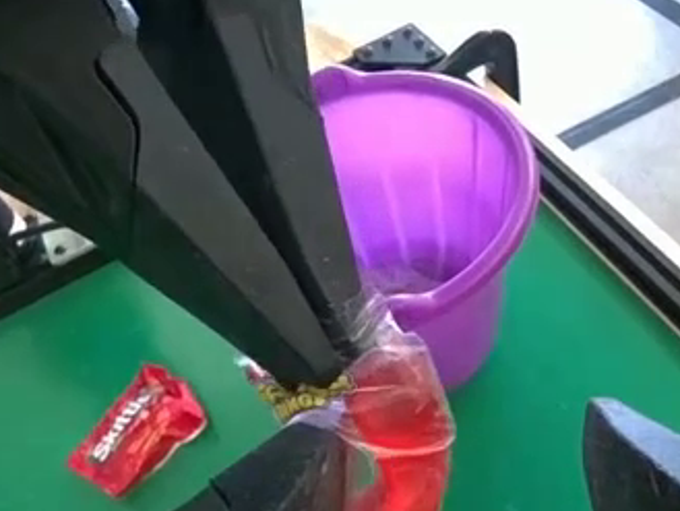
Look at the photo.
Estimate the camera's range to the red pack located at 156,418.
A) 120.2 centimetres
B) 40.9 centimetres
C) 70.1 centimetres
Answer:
B
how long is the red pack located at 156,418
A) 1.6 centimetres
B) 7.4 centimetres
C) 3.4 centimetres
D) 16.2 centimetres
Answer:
B
